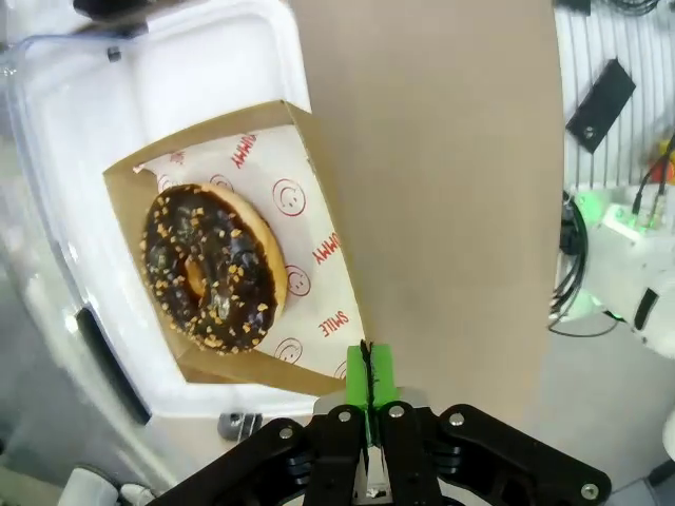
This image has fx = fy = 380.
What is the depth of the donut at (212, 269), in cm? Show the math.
Real span: about 8.3 cm
Edges: (159, 196), (256, 345)
Apparent span = sqrt((256 - 159)^2 + (345 - 196)^2) = 178 px
Distance = focal length * real span / apparent span = 380 * 8.3 / 178 = 17.7 cm
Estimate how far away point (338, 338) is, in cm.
18.1
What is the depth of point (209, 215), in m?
0.15
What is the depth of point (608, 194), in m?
0.49
